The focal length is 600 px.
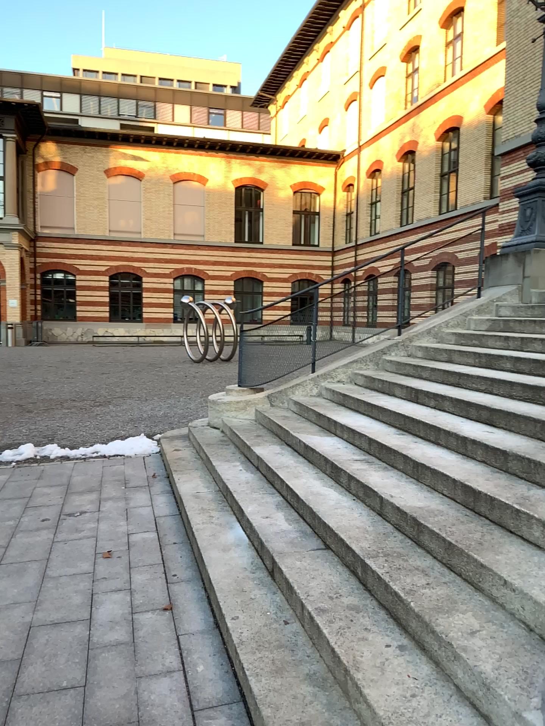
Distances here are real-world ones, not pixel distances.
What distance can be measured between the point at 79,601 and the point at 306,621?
55.4 inches

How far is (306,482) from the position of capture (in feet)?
13.6

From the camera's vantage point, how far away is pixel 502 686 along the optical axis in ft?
6.28

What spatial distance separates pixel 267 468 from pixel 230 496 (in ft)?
1.45

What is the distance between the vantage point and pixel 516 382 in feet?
14.4

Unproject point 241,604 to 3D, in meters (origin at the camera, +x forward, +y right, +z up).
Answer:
(3.03, -0.15, -1.25)

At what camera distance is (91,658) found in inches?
111

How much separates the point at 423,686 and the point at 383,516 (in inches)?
53.7

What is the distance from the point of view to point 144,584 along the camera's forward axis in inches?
140

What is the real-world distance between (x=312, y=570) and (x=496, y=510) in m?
0.97

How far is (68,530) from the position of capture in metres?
4.44

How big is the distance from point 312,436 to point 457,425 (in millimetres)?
1318

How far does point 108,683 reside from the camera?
2.64m

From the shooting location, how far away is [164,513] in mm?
4711

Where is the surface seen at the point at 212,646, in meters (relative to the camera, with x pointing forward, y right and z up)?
(2.89, -0.28, -1.40)

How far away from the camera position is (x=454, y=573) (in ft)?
8.87

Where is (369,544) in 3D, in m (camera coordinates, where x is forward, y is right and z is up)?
(3.03, 0.49, -0.95)
